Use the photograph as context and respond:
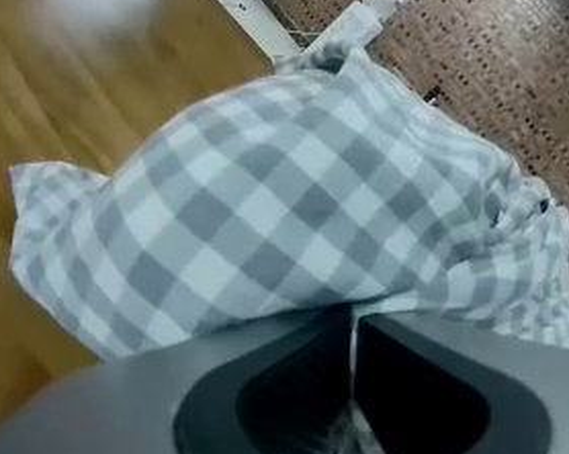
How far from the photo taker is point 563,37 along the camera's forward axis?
1.805 m

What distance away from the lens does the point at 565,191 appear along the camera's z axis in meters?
2.321

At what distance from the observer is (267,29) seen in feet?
8.827

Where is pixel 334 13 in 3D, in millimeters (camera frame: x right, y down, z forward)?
(466, -2270, 2779)

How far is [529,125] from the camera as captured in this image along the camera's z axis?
7.491ft

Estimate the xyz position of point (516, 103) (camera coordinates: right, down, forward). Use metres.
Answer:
(2.196, -1.116, 2.265)

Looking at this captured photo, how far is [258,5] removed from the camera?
9.482ft

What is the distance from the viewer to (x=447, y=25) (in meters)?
2.304

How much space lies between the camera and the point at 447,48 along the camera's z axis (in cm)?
238.8

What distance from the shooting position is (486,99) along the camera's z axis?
239.4 cm

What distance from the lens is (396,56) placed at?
265.2cm

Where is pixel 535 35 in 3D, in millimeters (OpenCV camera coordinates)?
(2321, -1730, 1937)
